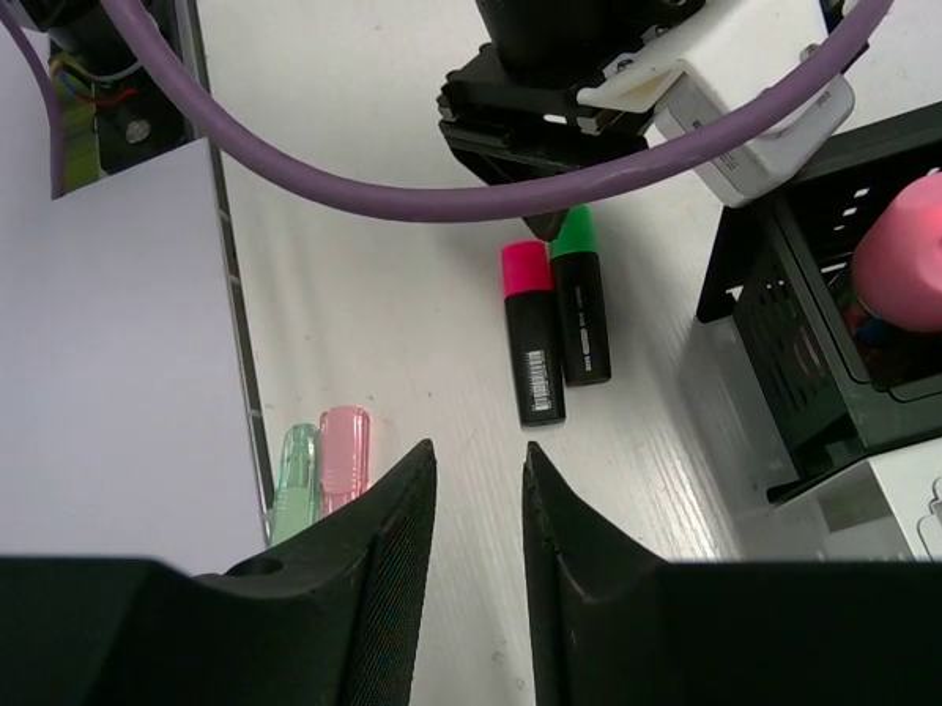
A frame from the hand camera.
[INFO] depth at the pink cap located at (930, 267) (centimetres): 17.2
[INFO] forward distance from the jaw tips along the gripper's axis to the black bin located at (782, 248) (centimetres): 8.2
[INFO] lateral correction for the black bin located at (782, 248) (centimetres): right: 9.7
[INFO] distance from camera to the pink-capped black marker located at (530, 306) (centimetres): 33.9
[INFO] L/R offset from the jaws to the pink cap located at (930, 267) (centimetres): right: 12.6
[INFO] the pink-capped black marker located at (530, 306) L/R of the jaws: right
